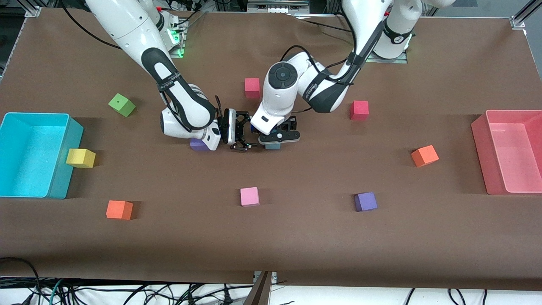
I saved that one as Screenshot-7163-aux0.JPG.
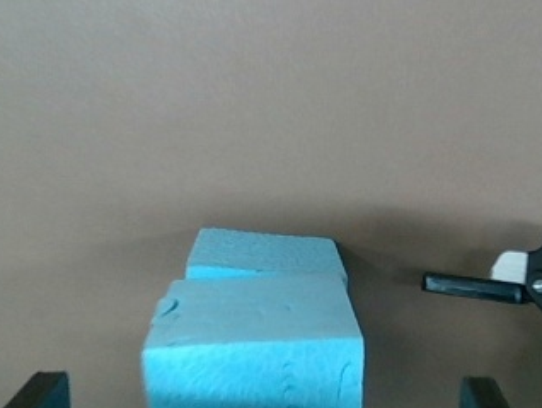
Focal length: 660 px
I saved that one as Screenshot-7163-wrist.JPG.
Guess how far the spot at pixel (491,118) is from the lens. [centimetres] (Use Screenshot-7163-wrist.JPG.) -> Around 28 cm.
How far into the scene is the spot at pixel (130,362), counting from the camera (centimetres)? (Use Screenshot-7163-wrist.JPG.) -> Around 30 cm.
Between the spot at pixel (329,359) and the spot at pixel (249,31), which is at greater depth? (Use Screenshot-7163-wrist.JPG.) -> The spot at pixel (249,31).
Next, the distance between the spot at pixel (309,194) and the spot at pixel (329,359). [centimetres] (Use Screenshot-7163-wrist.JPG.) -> Around 13 cm.
